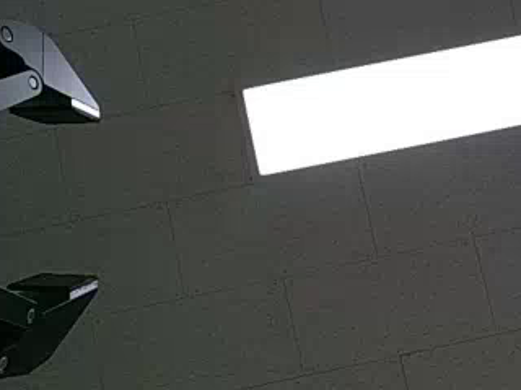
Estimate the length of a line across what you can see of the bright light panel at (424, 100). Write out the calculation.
True size ≈ 28.0 cm
Opposite edges: (416, 56), (433, 142)
Size in the image = √((433 - 416)² + (142 - 56)²) = 88 px
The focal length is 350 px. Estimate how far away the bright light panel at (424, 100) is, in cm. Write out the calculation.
Depth = focal length · true size / size in the image = 350 · 28.0 / 88 = 111.4 cm
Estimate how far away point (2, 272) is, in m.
1.055
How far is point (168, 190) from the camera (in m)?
1.071
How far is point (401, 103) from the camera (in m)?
1.091
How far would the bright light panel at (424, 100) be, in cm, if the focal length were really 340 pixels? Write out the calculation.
Depth = focal length · true size / size in the image = 340 · 28.0 / 88 = 108.2 cm
